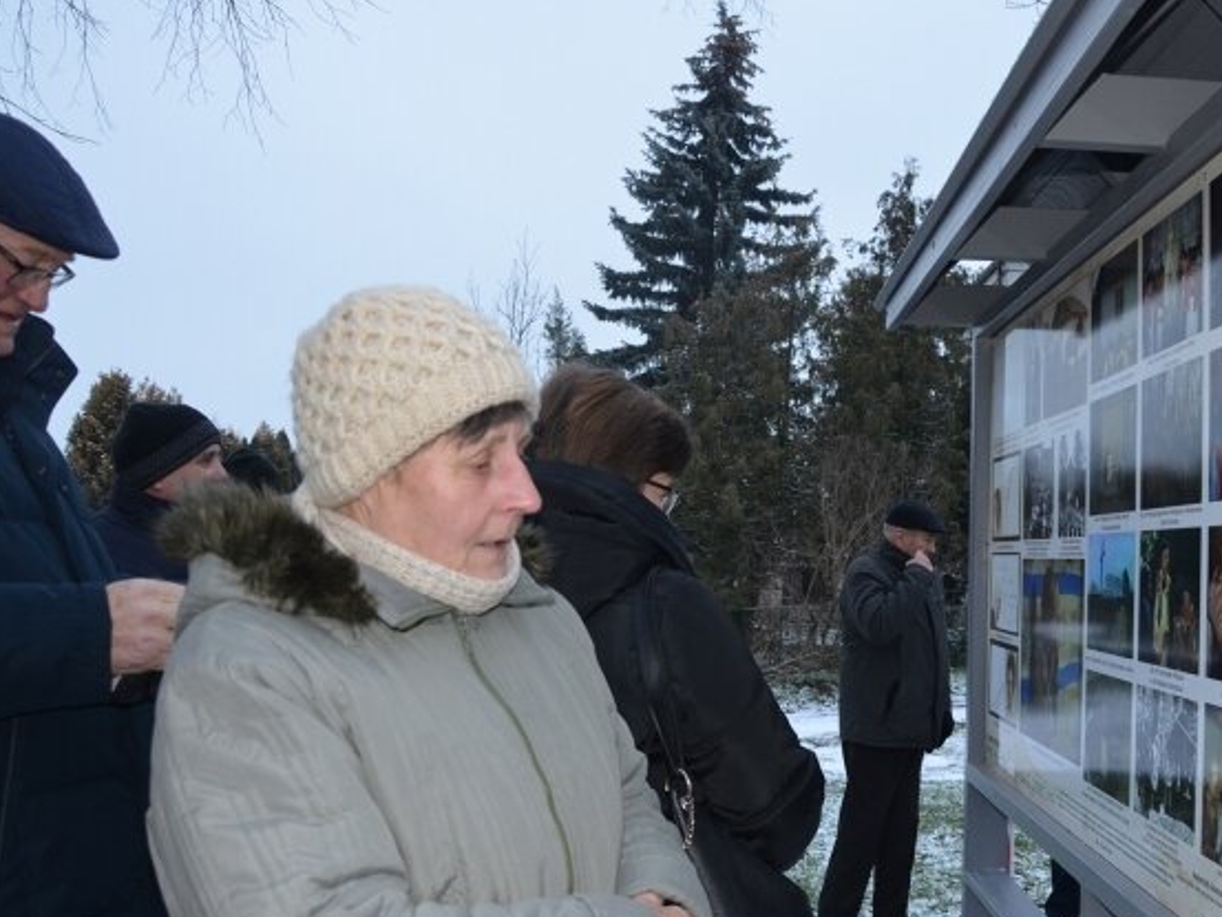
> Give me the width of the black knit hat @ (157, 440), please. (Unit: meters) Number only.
0.224
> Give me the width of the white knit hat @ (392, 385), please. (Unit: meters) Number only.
0.235
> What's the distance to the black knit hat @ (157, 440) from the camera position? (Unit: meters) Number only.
3.380
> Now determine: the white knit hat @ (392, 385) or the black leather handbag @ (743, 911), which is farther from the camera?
black leather handbag
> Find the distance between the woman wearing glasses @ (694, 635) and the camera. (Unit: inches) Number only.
84.0
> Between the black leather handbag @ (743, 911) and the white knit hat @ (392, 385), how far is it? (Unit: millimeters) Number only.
886
